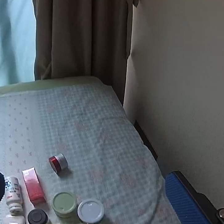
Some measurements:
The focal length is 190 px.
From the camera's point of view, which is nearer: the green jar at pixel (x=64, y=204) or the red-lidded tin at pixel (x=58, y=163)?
The green jar sits closer.
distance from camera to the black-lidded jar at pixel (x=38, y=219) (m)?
Its depth is about 0.392 m.
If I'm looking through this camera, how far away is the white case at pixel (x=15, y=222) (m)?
0.394 m.
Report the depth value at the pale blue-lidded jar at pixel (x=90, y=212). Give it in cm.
Estimated at 42.4 cm.
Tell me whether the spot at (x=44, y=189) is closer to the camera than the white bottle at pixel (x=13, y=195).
no
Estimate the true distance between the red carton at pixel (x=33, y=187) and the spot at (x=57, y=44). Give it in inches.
Around 25.1 in, point to point.
